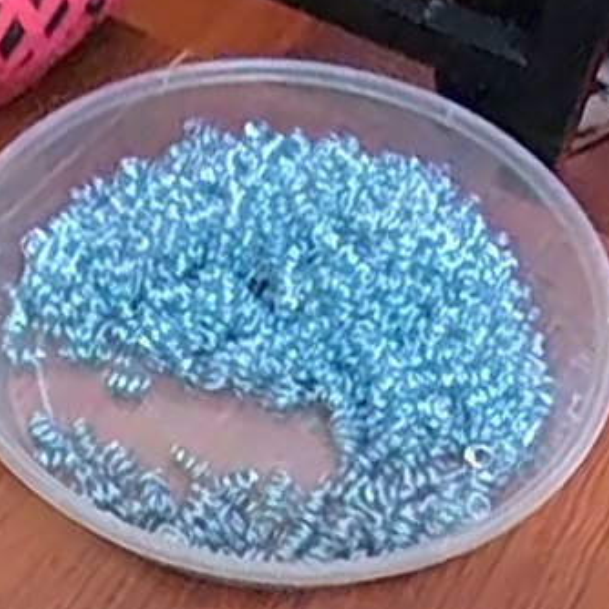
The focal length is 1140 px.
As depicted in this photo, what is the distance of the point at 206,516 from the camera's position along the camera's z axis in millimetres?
357

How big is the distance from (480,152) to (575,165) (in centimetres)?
116.7

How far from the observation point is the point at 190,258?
1.344ft

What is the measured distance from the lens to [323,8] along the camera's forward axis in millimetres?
666

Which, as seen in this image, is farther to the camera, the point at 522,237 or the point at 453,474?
the point at 522,237

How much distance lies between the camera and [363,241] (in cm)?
40.1

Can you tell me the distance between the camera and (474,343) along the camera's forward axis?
0.395 metres

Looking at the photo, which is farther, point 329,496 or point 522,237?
point 522,237

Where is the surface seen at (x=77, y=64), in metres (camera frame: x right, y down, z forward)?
(-0.100, -0.104, 0.509)

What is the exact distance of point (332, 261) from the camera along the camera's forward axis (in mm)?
399

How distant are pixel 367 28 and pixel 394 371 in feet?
1.073

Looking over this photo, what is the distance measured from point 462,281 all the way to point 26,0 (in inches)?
7.15

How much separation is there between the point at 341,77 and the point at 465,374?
0.143 meters

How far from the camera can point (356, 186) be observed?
1.359 feet

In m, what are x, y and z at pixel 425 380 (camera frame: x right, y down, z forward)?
(0.041, 0.026, 0.387)

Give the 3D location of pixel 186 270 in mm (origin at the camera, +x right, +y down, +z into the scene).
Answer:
(-42, -12, 410)

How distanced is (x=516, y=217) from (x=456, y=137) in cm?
4.1

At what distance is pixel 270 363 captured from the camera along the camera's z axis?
1.312ft

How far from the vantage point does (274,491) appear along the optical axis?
0.370 metres

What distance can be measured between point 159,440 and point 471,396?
0.357 feet
